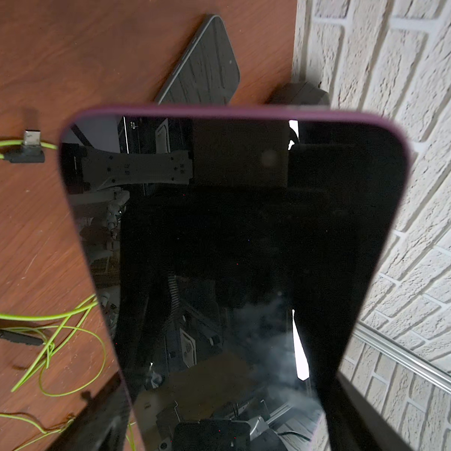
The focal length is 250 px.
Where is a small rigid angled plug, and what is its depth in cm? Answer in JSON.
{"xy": [29, 154], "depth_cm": 15.0}
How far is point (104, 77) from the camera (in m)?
0.174
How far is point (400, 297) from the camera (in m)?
0.604
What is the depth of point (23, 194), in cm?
16.1
